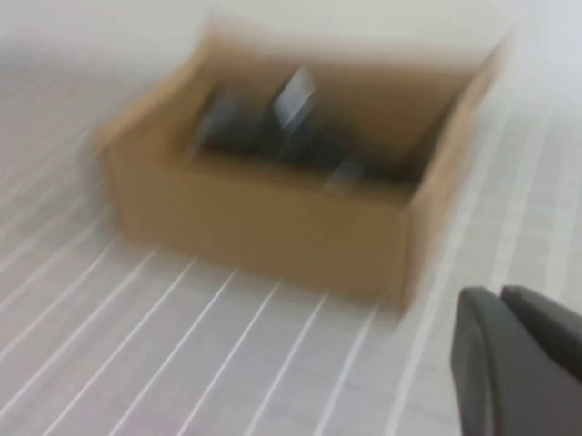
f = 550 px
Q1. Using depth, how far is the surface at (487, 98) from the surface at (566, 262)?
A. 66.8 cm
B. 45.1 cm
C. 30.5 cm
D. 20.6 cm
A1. C

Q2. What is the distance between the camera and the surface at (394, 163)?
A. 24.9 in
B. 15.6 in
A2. A

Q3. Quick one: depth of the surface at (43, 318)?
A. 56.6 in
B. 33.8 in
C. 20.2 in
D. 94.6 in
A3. C

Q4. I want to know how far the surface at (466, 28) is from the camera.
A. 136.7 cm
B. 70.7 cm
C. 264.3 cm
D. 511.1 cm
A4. B

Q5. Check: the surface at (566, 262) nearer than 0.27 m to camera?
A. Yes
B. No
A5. B

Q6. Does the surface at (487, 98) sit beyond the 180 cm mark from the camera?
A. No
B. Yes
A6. A

